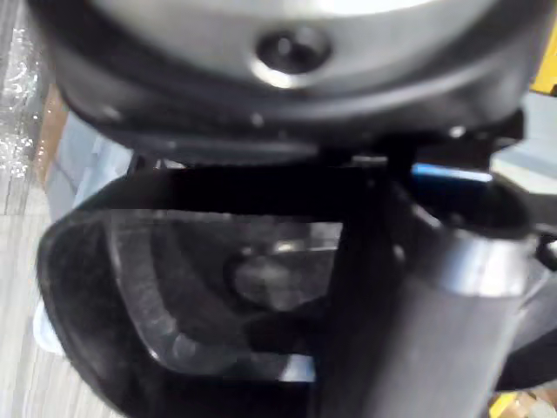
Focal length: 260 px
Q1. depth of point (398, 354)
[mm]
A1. It's about 49 mm away.

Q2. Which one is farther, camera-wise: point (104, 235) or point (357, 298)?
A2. It's point (104, 235).

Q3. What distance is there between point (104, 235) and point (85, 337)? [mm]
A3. approx 43 mm

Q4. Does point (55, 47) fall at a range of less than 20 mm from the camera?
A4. nope

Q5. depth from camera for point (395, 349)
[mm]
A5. 49 mm, roughly.

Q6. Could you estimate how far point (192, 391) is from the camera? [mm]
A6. I'd estimate 142 mm.

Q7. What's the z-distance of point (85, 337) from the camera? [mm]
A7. 107 mm, roughly.

